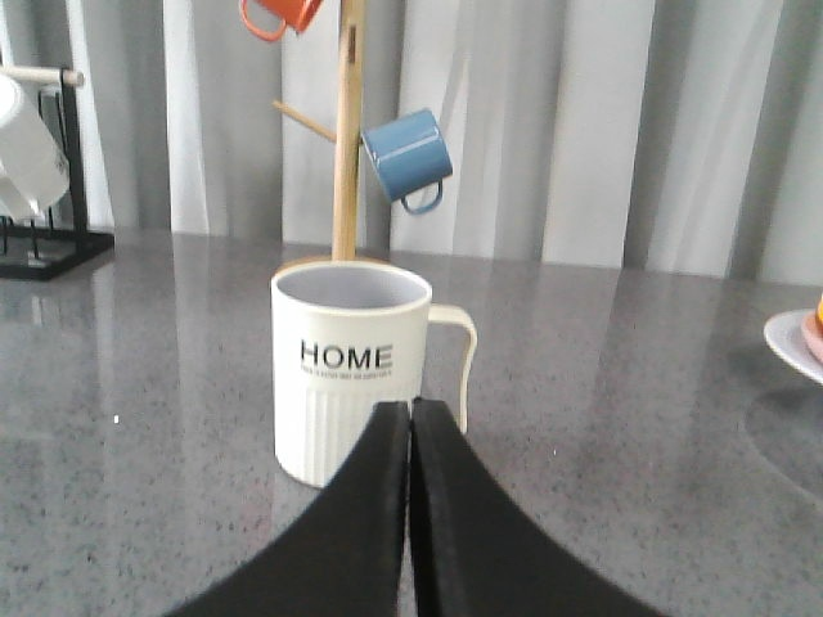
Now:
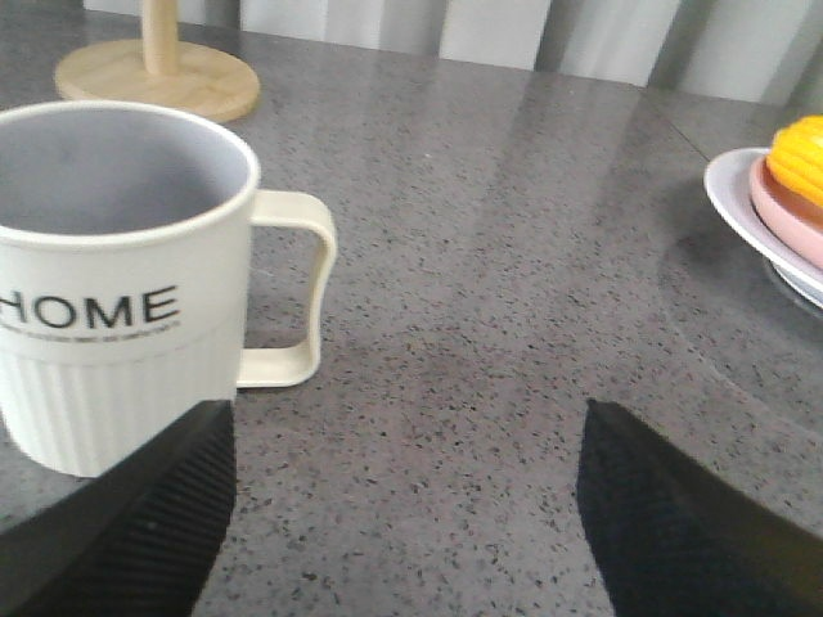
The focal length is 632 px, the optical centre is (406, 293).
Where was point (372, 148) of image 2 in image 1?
[492, 319]
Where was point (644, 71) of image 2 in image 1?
[720, 267]
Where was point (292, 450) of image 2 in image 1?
hidden
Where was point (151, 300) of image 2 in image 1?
[380, 353]
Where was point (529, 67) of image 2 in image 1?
[617, 267]
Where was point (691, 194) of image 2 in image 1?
[763, 351]
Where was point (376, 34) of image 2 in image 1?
[491, 248]
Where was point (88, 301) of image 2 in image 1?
[350, 350]
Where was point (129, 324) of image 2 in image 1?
[367, 368]
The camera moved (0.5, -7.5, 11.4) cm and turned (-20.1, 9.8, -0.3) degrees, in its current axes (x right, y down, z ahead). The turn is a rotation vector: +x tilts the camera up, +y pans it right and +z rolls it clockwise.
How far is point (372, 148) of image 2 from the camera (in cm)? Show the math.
Same point in image 1: (492, 319)
Lens distortion: small
Corrected for the turn = (492, 319) rotated by (20.1, -9.8, 0.3) degrees = (384, 91)
Disparity in y = 91 − 148 = -57 px
Pixels from centre = 91 − 293 = -202 px
Depth = (focal length × move down − pixels from centre × move ahead) ÷ disparity = (632 × (-7.5) − (-202) × 11.4) ÷ (-57) = (-4740 − (-2302.8)) ÷ (-57) = -2437.2 ÷ (-57) = 42.8 cm
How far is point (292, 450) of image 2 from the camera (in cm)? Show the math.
Same point in image 1: hidden, so can't triangulate
Depth by eye ≈ 22.8 cm
